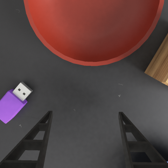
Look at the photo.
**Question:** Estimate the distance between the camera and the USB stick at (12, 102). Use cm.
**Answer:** 16.0 cm

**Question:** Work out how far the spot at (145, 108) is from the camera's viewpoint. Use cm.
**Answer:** 16.4 cm

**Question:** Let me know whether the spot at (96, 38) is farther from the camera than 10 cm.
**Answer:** Yes

